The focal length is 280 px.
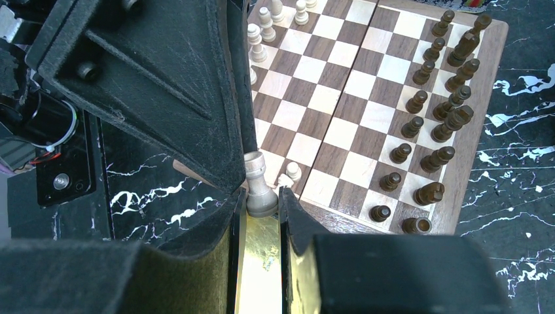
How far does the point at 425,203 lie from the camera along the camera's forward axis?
257 mm

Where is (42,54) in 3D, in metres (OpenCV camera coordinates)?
(-0.079, -0.035, 0.094)

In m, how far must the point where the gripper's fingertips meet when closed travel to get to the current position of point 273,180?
0.14

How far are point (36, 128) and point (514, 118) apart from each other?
52.8cm

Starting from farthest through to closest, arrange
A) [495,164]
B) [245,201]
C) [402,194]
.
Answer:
[495,164]
[402,194]
[245,201]

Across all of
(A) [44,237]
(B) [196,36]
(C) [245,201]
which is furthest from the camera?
(A) [44,237]

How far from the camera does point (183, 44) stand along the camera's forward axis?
0.10m

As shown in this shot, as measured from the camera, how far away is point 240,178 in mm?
126

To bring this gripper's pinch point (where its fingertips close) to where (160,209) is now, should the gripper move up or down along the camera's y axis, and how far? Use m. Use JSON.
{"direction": "down", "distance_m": 0.039}

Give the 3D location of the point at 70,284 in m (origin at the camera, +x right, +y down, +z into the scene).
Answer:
(-0.022, 0.013, 0.030)

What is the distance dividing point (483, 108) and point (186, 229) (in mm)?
337

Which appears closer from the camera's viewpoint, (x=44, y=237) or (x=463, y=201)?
(x=463, y=201)

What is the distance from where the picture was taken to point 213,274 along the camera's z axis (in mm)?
64

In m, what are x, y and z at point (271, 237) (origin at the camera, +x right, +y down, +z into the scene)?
(-0.006, 0.080, 0.295)

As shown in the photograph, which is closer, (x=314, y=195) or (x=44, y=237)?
(x=314, y=195)

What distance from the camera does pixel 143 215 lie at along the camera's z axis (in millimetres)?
323

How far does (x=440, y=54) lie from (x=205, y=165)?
30.5 centimetres

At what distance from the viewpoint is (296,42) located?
335mm

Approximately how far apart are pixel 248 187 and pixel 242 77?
57 millimetres

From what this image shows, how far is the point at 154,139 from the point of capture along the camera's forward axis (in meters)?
0.11

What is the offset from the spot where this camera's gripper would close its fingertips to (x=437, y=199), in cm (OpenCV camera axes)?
(14.2, 1.6, 8.7)

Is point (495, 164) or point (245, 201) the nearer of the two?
point (245, 201)

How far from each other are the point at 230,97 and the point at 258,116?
20.3 cm

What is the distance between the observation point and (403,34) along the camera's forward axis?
0.32m

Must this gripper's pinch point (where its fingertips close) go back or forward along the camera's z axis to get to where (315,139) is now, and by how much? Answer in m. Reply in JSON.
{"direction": "forward", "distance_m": 0.148}

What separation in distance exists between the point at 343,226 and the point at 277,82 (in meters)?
0.17

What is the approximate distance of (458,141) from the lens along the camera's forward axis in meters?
0.28
